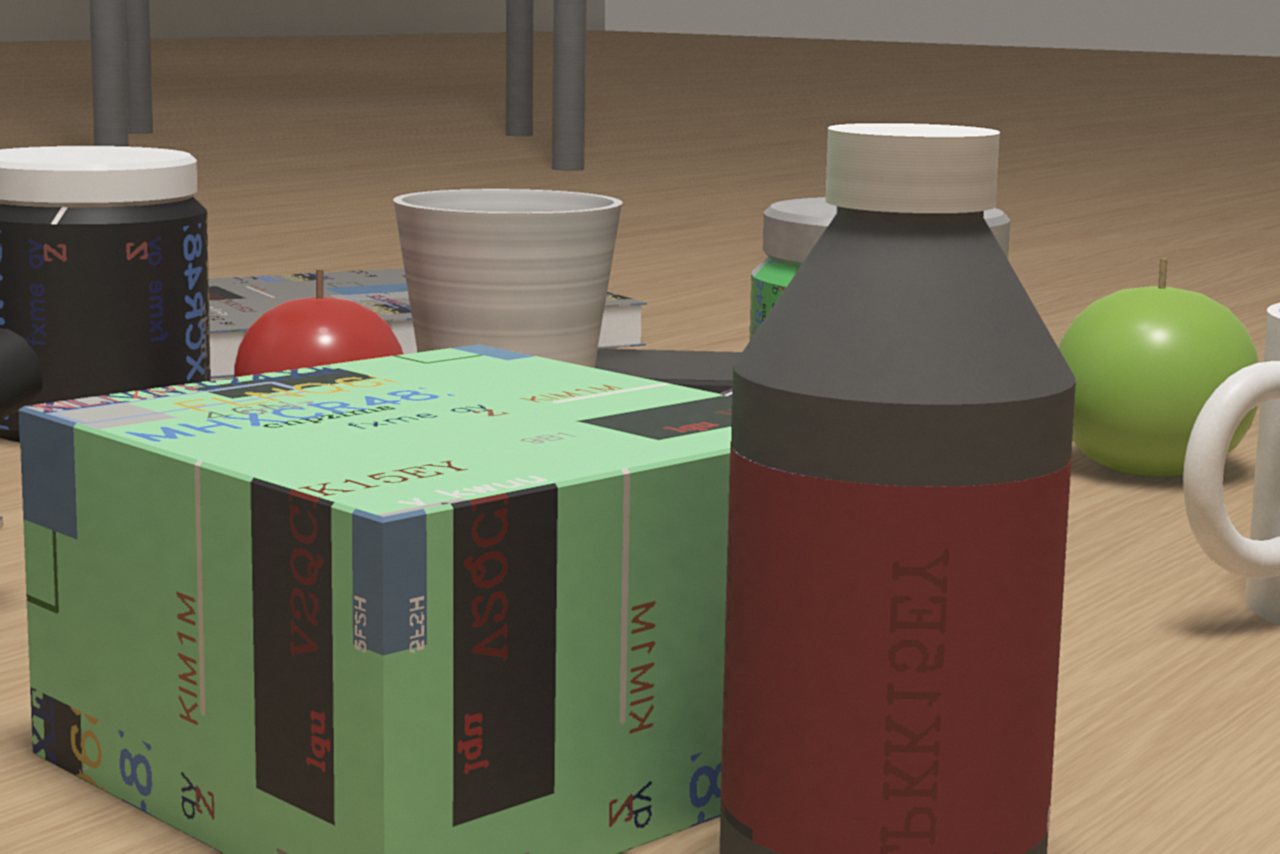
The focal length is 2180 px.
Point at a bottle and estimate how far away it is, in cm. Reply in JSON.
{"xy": [897, 525], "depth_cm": 36.7}
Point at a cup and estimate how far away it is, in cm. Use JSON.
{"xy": [508, 269], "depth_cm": 77.1}
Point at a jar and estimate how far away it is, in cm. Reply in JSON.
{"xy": [104, 269], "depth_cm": 75.2}
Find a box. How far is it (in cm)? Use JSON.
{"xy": [386, 604], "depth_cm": 37.2}
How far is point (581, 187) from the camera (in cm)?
171.3
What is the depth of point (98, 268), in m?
0.752
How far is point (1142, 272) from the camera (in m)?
1.279
